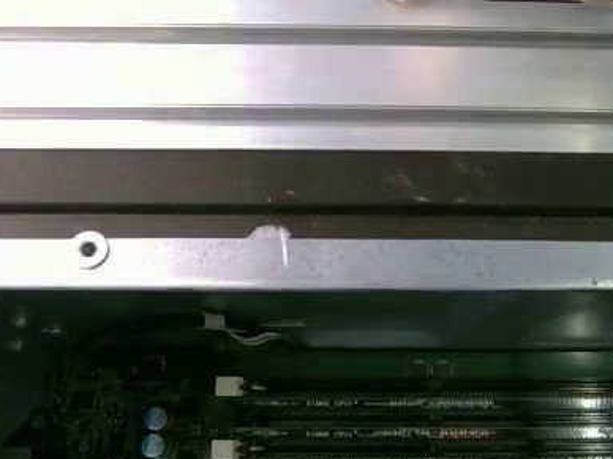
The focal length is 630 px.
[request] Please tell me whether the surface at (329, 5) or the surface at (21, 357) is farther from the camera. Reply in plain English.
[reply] the surface at (329, 5)
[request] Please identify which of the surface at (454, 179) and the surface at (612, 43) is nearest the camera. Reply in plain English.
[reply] Should be the surface at (454, 179).
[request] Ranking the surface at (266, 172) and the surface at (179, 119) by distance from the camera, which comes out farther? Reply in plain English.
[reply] The surface at (179, 119) is the more distant one.
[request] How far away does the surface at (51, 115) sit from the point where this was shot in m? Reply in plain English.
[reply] Maybe 0.276 m.
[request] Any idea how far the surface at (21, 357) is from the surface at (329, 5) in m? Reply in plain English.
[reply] Best guess: 0.195 m.
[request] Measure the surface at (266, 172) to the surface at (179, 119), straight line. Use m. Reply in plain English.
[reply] The distance is about 0.199 m.
